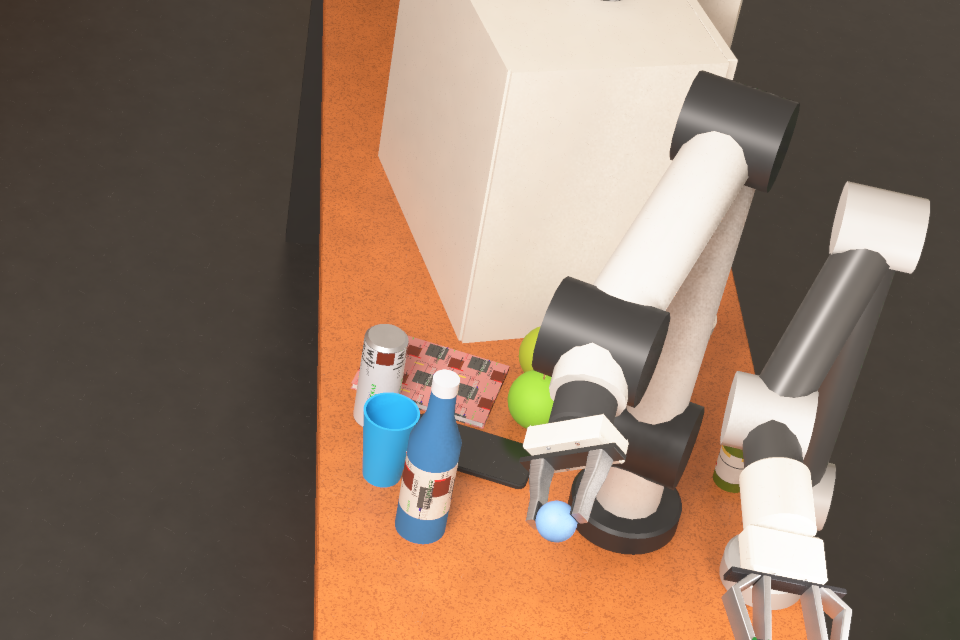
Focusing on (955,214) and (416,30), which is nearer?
(416,30)

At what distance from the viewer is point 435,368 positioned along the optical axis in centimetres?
269.2

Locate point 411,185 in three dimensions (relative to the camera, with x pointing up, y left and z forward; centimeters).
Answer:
(18.4, 9.4, 290.2)

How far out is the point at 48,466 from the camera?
3.403m

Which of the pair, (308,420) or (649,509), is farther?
(308,420)

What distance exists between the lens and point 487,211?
2618 millimetres

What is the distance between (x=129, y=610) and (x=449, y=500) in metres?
0.929

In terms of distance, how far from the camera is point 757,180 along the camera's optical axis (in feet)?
7.370

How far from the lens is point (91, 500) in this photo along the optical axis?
3359 millimetres

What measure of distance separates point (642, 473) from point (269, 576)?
102.2 centimetres

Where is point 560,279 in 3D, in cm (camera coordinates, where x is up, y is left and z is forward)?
(5.2, -10.4, 273.0)

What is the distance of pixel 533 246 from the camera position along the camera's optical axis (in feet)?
8.789

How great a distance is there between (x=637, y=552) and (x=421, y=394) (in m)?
0.351

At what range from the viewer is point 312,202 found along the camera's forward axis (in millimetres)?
3883

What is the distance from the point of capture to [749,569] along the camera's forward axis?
80.54 inches

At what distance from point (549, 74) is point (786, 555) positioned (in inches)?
28.22

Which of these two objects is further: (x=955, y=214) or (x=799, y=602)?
(x=955, y=214)

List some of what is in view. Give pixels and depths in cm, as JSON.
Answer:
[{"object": "ball", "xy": [555, 521], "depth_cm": 200.9}, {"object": "bottle", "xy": [430, 465], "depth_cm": 238.4}]
